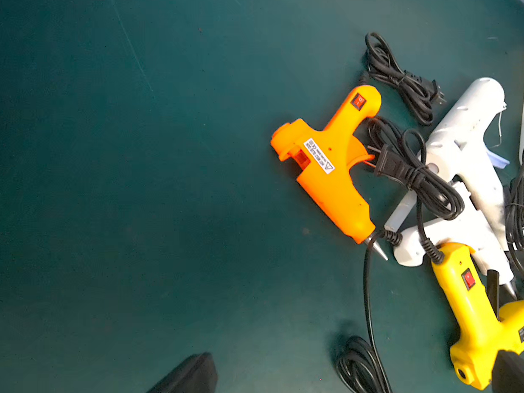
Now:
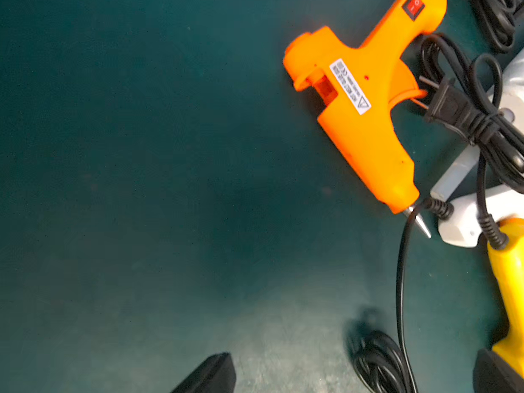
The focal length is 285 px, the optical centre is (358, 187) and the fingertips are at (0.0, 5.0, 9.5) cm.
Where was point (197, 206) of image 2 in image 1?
[209, 247]
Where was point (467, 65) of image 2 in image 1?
[399, 136]
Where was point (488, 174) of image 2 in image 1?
[424, 210]
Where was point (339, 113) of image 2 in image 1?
[312, 174]
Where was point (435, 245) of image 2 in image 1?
[394, 268]
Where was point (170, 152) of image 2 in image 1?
[190, 208]
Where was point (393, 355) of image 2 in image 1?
[367, 353]
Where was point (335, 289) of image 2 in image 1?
[317, 308]
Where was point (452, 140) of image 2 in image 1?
[396, 189]
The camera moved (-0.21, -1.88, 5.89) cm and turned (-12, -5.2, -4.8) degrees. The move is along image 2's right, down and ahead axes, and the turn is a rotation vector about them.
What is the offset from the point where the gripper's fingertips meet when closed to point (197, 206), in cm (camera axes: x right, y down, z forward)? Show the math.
Match in image 1: (209, 247)
Lens distortion: small
Without the rotation = (209, 247) rotated by (12, 5.2, 4.8) degrees = (241, 174)
Shift in x = 241 - 197 = 44 px
Pixels from centre = 241 - 358 = -117 px
Depth = (focal length * move right - pixels from centre * move ahead) / shift = (285 * (-0.21) - (-117) * 5.89) / 44 = (-59.85 - (-689.13)) / 44 = 629.28 / 44 = 14.3 cm
Right of the camera = (x - centre x) * depth / focal length = (197 - 358) * 14.3 / 285 = -8.1 cm
Down from the camera = (y - centre y) * depth / focal length = (206 - 187) * 14.3 / 285 = 1.0 cm
From the fingertips = (right, down, depth) - fingertips = (-8.1, 1.0, 14.3) - (0.0, 5.0, 9.5) = (-8.1, -4.0, 4.8) cm
Between the fingers? no
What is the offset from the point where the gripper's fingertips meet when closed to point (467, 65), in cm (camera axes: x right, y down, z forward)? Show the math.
Match in image 1: (399, 136)
Lens distortion: small
Without the rotation = (399, 136) rotated by (12, 5.2, 4.8) degrees = (436, 75)
Shift in x = 436 - 467 = -31 px
Pixels from centre = 436 - 358 = 78 px
Depth = (focal length * move right - pixels from centre * move ahead) / shift = (285 * (-0.21) - 78 * 5.89) / (-31) = (-59.85 - 459.42) / (-31) = -519.27 / (-31) = 16.8 cm
Right of the camera ~ 6.4 cm
Down from the camera ~ -6.7 cm
From the fingertips = (right, down, depth) - fingertips = (6.4, -6.7, 16.8) - (0.0, 5.0, 9.5) = (6.4, -11.7, 7.3) cm
Between the fingers? no
